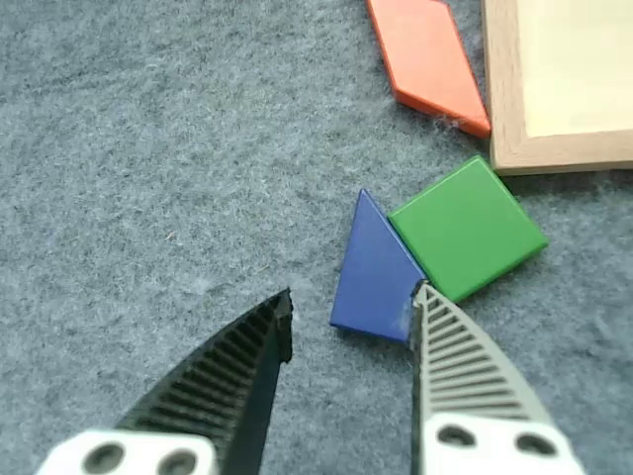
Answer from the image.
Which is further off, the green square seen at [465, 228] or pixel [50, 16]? The farther one is pixel [50, 16].
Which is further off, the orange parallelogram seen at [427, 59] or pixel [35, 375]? The farther one is pixel [35, 375].
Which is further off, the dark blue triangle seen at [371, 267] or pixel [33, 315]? The farther one is pixel [33, 315].
